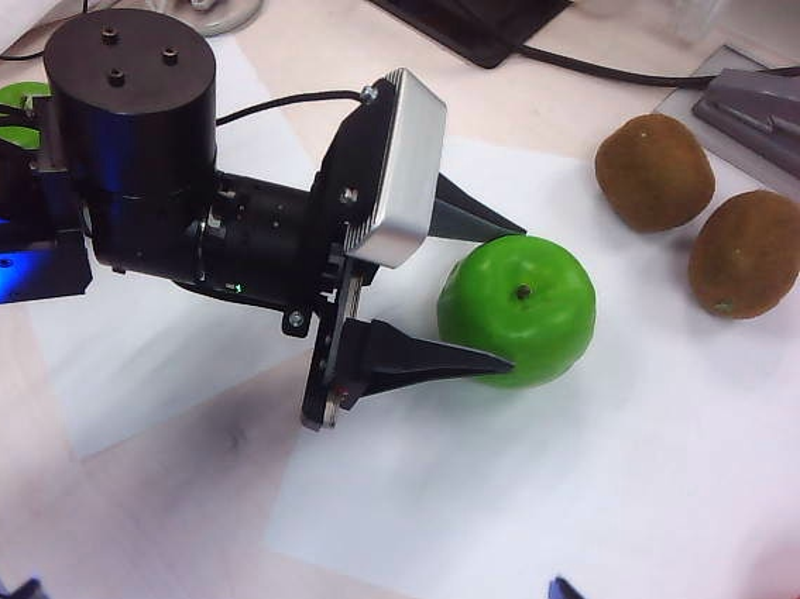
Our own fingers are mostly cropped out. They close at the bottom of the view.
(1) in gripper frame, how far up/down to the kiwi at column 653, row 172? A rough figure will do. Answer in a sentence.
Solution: It's 0.03m down in the gripper's frame.
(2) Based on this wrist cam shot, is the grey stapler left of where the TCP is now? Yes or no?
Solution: no
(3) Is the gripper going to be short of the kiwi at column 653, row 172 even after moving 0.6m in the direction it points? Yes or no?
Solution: no
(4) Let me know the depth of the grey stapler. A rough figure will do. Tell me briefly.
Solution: Approximately 0.41m.
